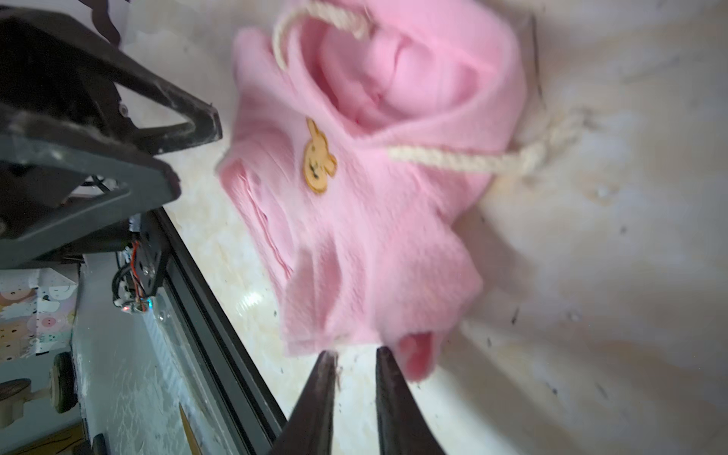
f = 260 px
The point at x=297, y=239 and the point at x=265, y=68: distance, in inches? -> 3 inches
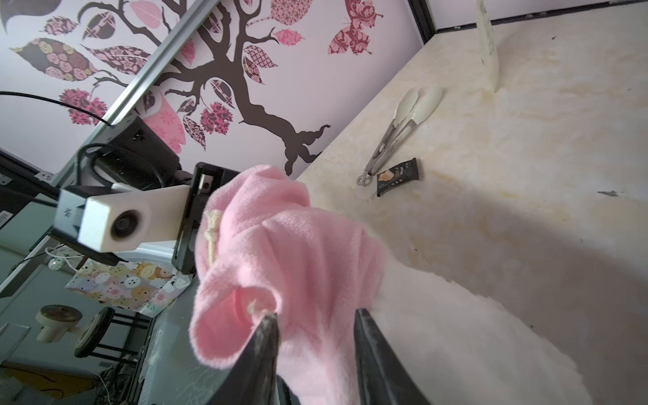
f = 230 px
The point at x=553, y=331 and the point at x=269, y=122: distance, in inches? -> 27 inches
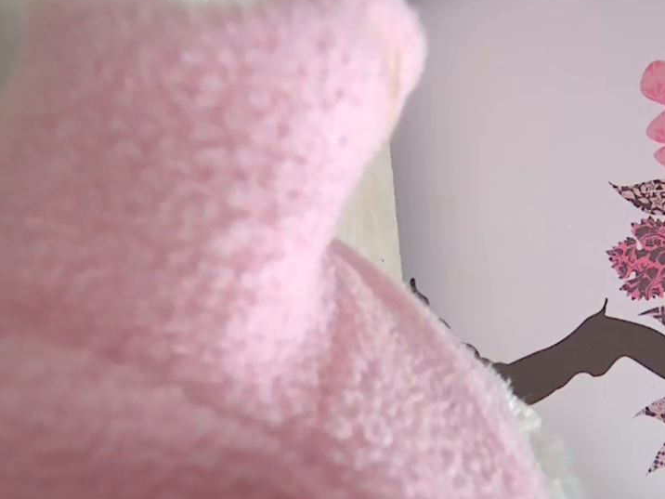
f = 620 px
The point at x=604, y=207 and the point at x=644, y=348: distance, in inches? -> 6 inches
